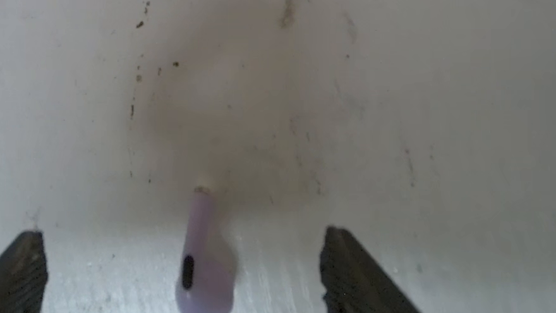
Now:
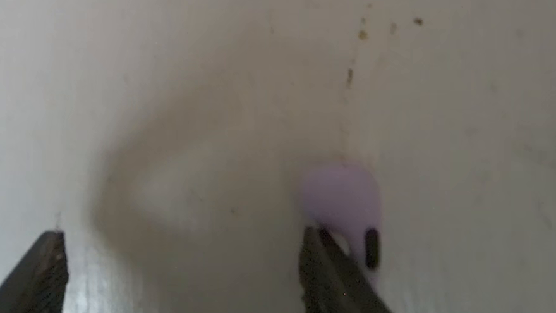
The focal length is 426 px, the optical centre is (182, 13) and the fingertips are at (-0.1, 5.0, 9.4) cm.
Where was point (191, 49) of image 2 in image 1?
[19, 104]
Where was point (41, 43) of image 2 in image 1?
out of view
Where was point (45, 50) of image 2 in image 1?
out of view
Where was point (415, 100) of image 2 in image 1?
[177, 122]
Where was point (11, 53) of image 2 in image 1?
out of view
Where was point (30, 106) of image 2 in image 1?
out of view
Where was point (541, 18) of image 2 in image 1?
[256, 53]
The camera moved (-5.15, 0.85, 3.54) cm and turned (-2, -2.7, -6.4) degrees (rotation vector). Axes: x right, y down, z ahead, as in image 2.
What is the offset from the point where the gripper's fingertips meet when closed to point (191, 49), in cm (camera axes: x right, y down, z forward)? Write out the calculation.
In image 1: (19, 104)
Lens distortion: small
Corrected for the turn = (19, 104) rotated by (2, 2.7, 6.4) degrees = (34, 70)
Disparity in x = 34 - 191 = -157 px
Pixels from centre = 34 - 182 = -148 px
Depth = (focal length * move right - pixels from centre * move ahead) / disparity = (426 * (-5.15) - (-148) * 3.54) / (-157) = (-2193.9 - (-523.92)) / (-157) = -1669.98 / (-157) = 10.6 cm
Right of the camera = (x - centre x) * depth / focal length = (191 - 182) * 10.6 / 426 = 0.2 cm
Down from the camera = (y - centre y) * depth / focal length = (49 - 13) * 10.6 / 426 = 0.9 cm
Offset = (right, down, depth) - fingertips = (0.2, 0.9, 10.6) - (-0.1, 5.0, 9.4) = (0.3, -4.1, 1.2) cm
Would closing now pinch that exact spot? no
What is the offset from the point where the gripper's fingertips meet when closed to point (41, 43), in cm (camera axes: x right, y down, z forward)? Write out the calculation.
In image 1: out of view, so can't triangulate
Depth by eye ≈ 11.2 cm
Right of the camera = (x - centre x) * depth / focal length = (41 - 182) * 11.2 / 426 = -3.7 cm
Down from the camera = (y - centre y) * depth / focal length = (43 - 13) * 11.2 / 426 = 0.8 cm
Offset = (right, down, depth) - fingertips = (-3.7, 0.8, 11.2) - (-0.1, 5.0, 9.4) = (-3.6, -4.2, 1.8) cm
Would closing now pinch that exact spot? no
